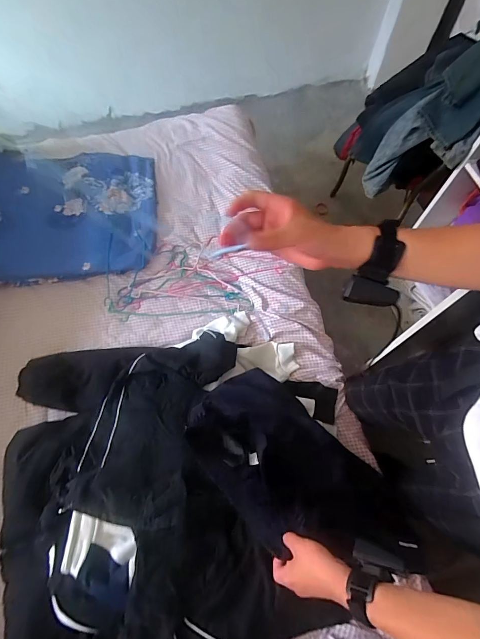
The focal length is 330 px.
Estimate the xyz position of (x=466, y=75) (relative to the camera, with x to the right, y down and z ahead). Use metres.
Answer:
(0.625, -0.675, 0.886)

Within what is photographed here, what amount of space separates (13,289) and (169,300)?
491mm

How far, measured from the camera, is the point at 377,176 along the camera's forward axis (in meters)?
1.18

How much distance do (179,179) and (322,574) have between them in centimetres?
122.9

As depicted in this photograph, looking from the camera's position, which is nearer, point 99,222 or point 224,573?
point 224,573

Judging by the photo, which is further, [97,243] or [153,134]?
[153,134]

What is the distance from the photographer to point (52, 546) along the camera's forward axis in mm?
741

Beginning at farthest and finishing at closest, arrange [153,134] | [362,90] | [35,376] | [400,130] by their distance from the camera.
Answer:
[362,90], [153,134], [400,130], [35,376]

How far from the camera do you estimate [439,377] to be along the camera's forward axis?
59.0 centimetres

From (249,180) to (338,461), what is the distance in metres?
1.00

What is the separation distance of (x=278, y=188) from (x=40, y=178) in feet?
3.57

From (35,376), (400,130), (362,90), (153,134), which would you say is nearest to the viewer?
(35,376)

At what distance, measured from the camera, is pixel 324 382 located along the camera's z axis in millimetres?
935

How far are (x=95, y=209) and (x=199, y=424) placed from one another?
81.6 centimetres

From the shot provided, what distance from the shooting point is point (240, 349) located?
0.94 m

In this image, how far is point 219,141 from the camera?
127.8 cm

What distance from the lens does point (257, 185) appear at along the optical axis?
1248mm

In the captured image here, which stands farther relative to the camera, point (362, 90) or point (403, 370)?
point (362, 90)

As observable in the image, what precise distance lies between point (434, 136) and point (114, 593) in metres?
1.46

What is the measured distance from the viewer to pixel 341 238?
1.263 feet

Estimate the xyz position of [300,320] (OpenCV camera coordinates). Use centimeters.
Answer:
(18.9, 0.1, 101.0)

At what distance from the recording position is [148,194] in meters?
1.17

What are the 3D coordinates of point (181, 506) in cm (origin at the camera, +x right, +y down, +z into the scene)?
(-12.9, 41.4, 72.4)
